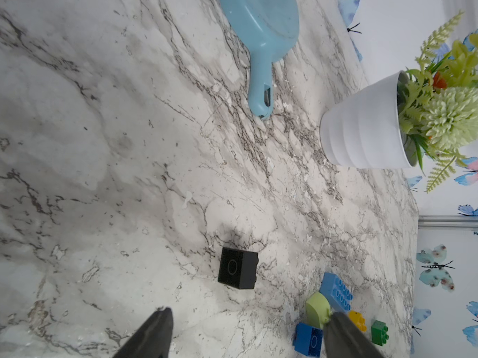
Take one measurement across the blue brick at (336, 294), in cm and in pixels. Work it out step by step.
Real size: about 6.7 cm
Edge pixels: (323, 277), (350, 310)
Size in the image = sqrt((350 - 323)^2 + (310 - 277)^2) = 43 px
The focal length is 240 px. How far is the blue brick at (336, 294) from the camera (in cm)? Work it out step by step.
Depth = focal length * real size / size in the image = 240 * 6.7 / 43 = 37.4 cm
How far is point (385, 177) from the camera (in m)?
0.620
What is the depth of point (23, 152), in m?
0.140
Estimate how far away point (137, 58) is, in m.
0.190
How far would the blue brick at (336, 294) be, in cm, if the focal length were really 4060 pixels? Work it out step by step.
Depth = focal length * real size / size in the image = 4060 * 6.7 / 43 = 632.6 cm
